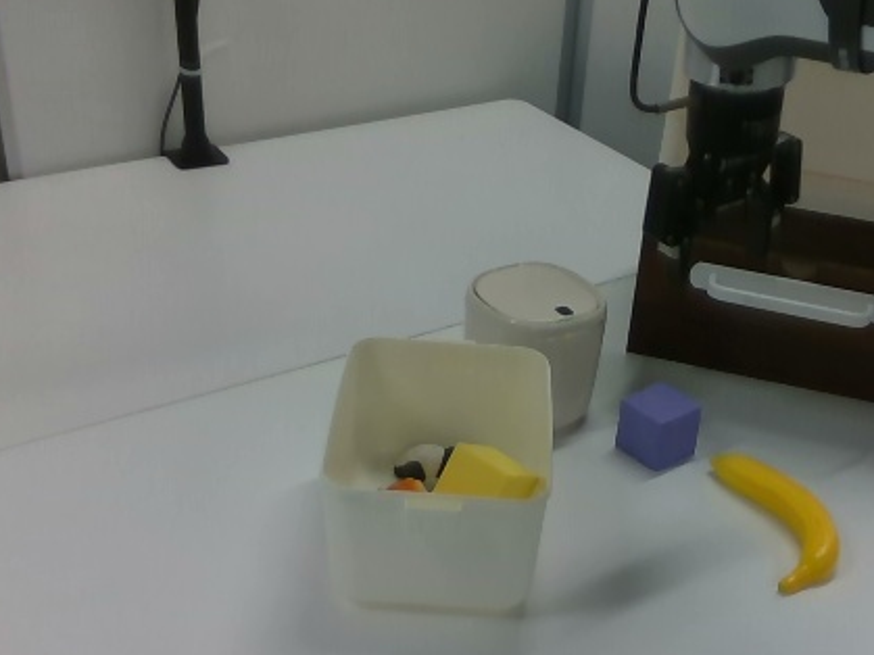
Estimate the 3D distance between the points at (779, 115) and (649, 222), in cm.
13.1
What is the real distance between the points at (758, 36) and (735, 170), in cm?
23.2
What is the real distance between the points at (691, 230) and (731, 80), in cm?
13.1
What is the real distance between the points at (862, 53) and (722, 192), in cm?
27.7
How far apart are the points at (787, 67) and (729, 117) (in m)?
0.057
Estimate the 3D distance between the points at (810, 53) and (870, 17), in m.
0.050
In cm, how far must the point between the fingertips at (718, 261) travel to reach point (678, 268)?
5.2
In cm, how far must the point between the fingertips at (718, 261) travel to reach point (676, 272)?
5.3
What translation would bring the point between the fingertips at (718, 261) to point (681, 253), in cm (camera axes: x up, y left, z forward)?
0.2, 3.7, -4.3
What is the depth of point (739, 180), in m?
1.040
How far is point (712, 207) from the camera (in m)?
1.030
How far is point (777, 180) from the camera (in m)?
1.094
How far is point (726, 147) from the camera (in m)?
0.994
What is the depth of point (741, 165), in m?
1.034
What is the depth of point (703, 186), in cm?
102.3
